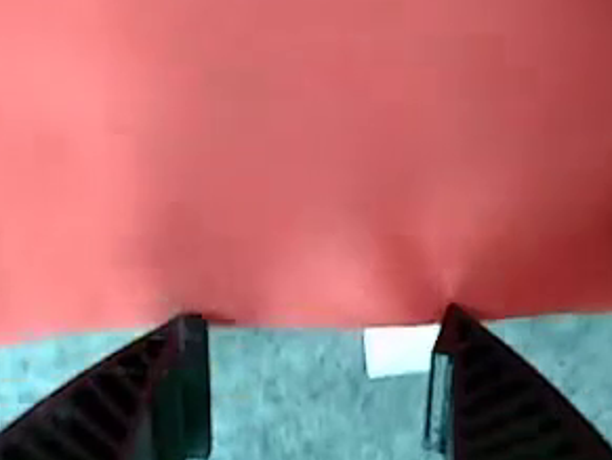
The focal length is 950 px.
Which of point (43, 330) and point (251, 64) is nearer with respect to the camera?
point (251, 64)

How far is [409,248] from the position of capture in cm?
12.7

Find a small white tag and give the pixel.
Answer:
(398,351)

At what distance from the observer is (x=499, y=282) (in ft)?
0.433

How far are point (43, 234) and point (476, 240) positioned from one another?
0.057 metres

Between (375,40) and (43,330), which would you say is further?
(43,330)

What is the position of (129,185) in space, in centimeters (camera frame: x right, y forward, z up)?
(-2.2, 11.8, 0.5)

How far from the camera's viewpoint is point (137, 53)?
107 millimetres

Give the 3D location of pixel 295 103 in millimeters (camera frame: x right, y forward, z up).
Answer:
(-1, 112, 15)

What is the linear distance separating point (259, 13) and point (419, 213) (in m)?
0.035

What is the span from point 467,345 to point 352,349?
0.024 m

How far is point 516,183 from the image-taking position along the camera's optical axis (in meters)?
0.122

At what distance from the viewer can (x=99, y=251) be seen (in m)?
0.124

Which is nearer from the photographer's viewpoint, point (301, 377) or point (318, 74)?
point (318, 74)

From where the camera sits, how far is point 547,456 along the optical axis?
9.8cm

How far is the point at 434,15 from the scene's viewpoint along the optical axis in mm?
107

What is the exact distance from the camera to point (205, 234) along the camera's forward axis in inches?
4.85
